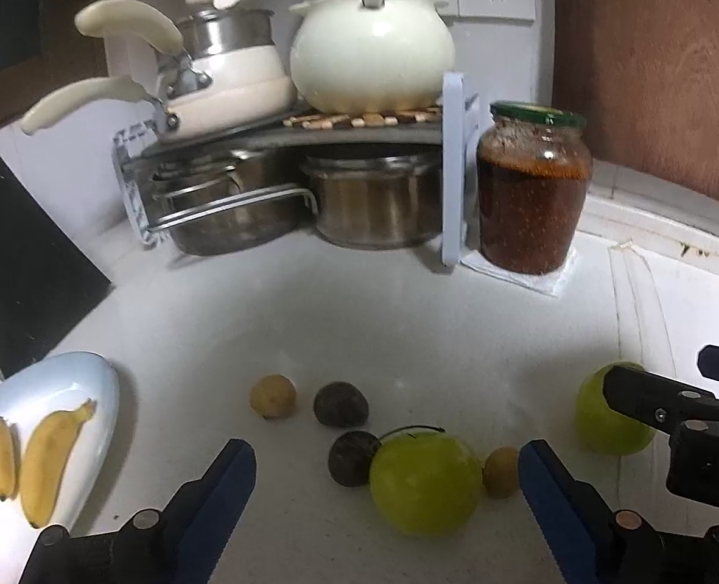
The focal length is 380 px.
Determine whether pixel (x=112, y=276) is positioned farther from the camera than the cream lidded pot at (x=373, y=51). Yes.
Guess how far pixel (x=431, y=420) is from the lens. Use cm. About 19.8 centimetres.
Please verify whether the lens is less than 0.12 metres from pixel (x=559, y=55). No.
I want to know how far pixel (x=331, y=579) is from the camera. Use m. About 0.128 metres.
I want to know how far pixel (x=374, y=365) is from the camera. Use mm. About 238 millimetres.
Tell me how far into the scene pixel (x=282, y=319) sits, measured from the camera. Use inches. About 11.4 inches.
